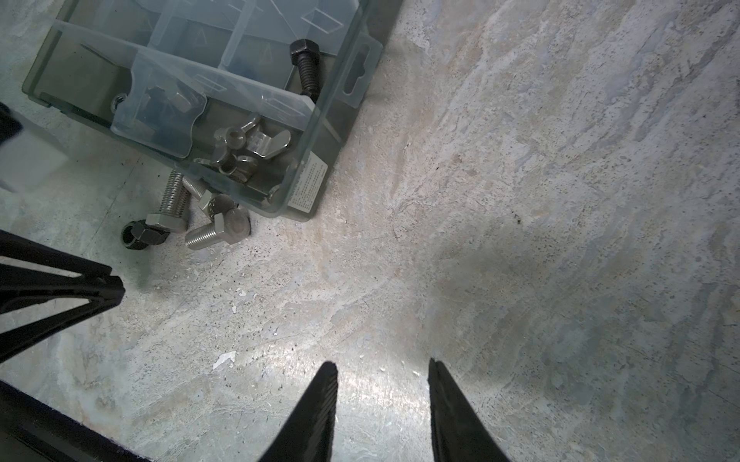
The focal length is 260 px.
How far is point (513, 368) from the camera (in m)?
0.152
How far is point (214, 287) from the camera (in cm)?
21.0
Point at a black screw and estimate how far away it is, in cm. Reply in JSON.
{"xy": [304, 49], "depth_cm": 19.5}
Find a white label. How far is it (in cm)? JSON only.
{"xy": [312, 175], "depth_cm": 17.1}
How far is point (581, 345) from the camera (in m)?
0.145
